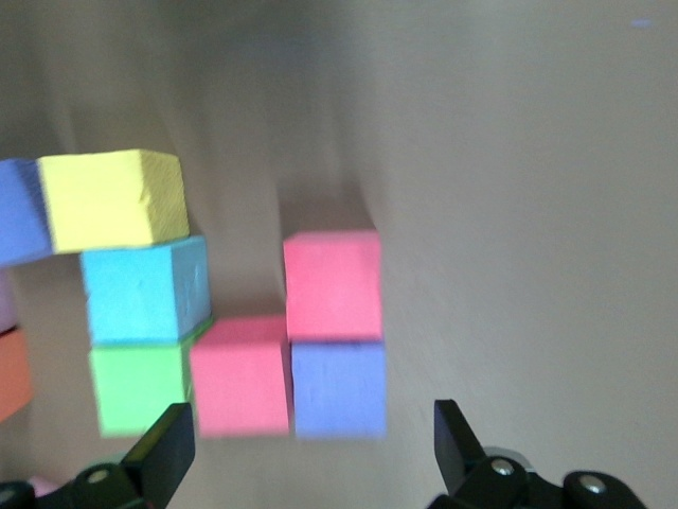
> After rotating this photo by 180 degrees, is the pinkish-red block near (241, 371) to the left or right of the yellow block near (111, 198)?
left
> To swap the places of the red block near (13, 352) and the light blue block near (146, 292), which way in the image must the light blue block near (146, 292) move, left or right?
left
> If this image were mirrored left-to-right, would the red block near (13, 352) then be to the right or left of the pink block near (333, 270)?
right
> Suppose the pinkish-red block near (241, 371) and the yellow block near (111, 198) trade spots. Would the pinkish-red block near (241, 371) then be the one farther right in the image?
no
